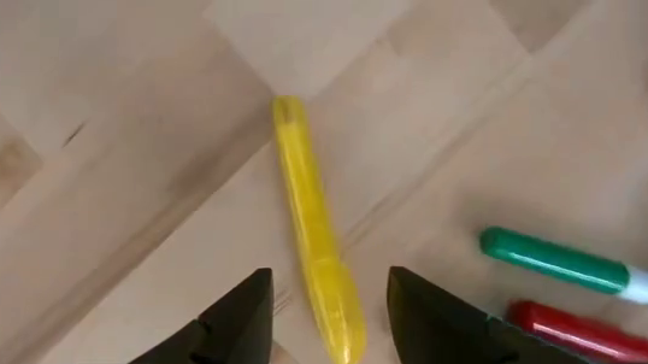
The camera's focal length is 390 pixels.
The yellow marker near (318, 251) sits 12 centimetres from the camera.
